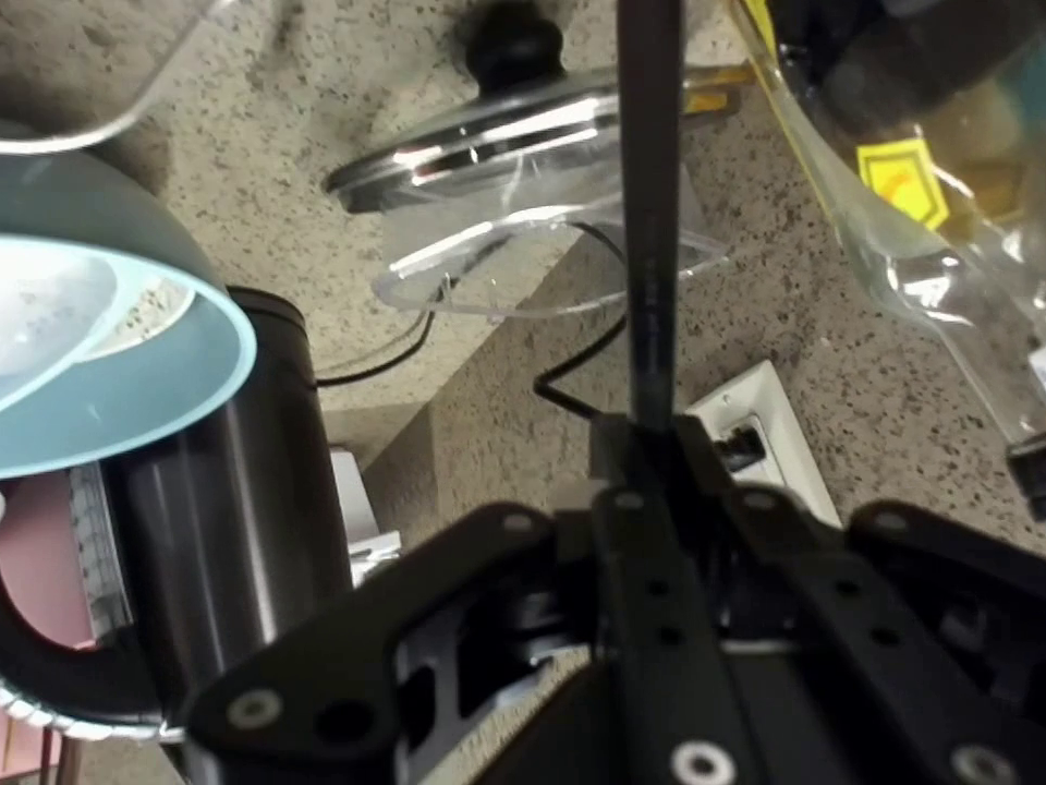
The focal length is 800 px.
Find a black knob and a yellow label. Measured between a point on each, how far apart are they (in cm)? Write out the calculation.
Black knob: pixel (514, 50), depth ≈ 32.7 cm
Yellow label: pixel (903, 183), depth ≈ 19.3 cm
Offset in the image plane ≈ 12.9 cm
Depth offset = 32.7 - 19.3 = 13.4 cm
Distance = sqrt(offset in the image plane^2 + depth offset^2) = sqrt(12.9^2 + 13.4^2) = 18.6 cm
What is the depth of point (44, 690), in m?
0.38
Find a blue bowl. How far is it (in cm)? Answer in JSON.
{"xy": [144, 402], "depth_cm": 40.7}
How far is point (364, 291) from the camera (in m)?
0.54
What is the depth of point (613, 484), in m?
0.14
